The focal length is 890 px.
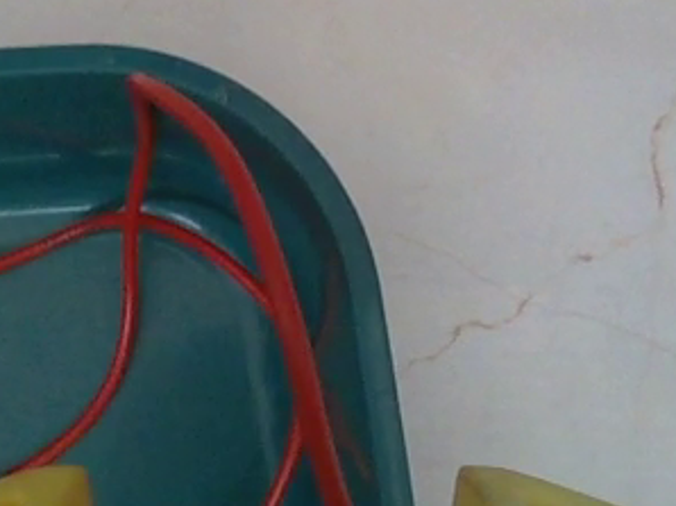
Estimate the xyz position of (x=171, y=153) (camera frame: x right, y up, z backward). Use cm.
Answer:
(-3.5, 2.1, -18.6)

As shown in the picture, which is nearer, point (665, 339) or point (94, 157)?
point (94, 157)

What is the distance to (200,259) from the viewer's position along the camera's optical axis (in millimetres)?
212

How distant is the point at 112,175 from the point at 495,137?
9.8cm

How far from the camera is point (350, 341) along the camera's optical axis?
0.519ft

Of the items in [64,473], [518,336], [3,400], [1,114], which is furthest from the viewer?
[518,336]

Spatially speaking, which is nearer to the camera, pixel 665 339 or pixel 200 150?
pixel 200 150

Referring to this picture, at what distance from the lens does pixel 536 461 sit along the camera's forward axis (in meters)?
0.222

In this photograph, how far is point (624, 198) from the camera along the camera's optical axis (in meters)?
0.235

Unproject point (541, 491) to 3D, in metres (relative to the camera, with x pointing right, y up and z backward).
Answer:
(0.019, -0.023, -0.088)

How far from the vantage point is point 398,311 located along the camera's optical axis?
0.729 feet

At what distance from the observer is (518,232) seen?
0.753 feet

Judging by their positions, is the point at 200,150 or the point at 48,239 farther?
the point at 48,239

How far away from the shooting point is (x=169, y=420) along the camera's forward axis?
206mm

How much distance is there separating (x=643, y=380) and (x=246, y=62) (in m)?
0.127

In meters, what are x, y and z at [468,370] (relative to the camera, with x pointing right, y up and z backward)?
(0.031, -0.028, -0.223)

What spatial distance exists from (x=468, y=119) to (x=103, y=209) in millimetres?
96

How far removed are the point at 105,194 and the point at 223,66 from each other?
4.7 cm

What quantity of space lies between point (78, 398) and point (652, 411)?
13.9 centimetres

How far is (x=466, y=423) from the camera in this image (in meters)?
0.221

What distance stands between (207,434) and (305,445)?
24mm

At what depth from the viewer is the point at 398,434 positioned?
6.03 inches

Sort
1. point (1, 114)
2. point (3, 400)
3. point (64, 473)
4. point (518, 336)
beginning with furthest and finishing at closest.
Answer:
point (518, 336)
point (3, 400)
point (1, 114)
point (64, 473)
